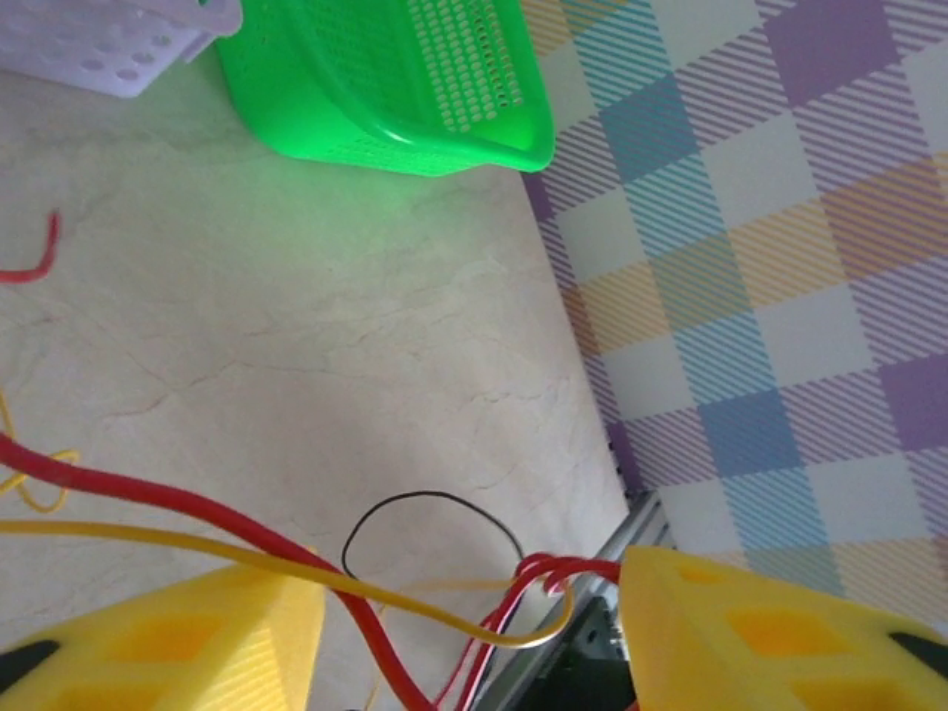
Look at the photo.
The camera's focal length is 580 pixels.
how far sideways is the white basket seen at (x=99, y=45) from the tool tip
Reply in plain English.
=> Just about 152 mm left.
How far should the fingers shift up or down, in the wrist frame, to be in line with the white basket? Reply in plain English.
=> I'd say 84 mm up.
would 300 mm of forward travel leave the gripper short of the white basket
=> no
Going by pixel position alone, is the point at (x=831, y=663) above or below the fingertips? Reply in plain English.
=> In the photo, the point at (x=831, y=663) is below the fingertips.
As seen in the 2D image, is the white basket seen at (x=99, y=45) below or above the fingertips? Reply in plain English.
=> In the 2D image, the white basket seen at (x=99, y=45) is above the fingertips.
